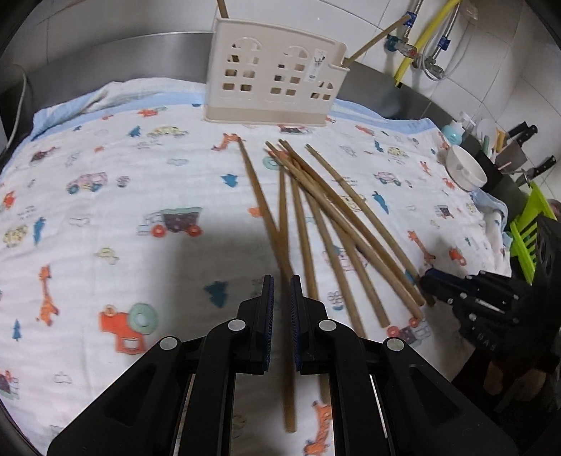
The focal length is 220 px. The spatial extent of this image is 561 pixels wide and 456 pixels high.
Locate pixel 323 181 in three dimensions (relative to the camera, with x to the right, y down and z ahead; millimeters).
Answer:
(45, -49, 226)

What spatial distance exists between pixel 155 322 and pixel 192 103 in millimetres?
302

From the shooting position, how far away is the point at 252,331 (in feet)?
0.259

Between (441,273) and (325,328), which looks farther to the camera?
(441,273)

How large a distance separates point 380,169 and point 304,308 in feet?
0.900

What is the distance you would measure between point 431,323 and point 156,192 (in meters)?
0.286

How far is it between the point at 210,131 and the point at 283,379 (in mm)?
262

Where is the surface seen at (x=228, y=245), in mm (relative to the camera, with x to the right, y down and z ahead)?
(-39, 13, 164)

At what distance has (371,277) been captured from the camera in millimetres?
179

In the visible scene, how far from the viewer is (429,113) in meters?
0.502

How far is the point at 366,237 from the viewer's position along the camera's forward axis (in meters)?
0.203

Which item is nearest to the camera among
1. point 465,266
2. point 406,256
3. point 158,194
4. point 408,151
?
point 158,194

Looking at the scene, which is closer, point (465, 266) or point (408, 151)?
point (465, 266)

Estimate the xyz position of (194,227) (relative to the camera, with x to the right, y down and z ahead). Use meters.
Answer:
(-0.067, 0.000, 0.163)

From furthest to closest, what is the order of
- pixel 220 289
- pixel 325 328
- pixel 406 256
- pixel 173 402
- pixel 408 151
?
pixel 408 151, pixel 406 256, pixel 220 289, pixel 325 328, pixel 173 402

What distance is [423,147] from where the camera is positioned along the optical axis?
450mm

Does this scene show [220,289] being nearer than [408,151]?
Yes

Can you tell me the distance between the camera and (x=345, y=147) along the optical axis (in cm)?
30.3

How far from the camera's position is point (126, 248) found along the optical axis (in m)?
0.136

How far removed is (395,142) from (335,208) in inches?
11.81

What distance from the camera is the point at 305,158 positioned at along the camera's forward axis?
10.03 inches

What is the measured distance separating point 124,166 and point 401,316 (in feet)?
0.984

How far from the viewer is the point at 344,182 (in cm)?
24.1
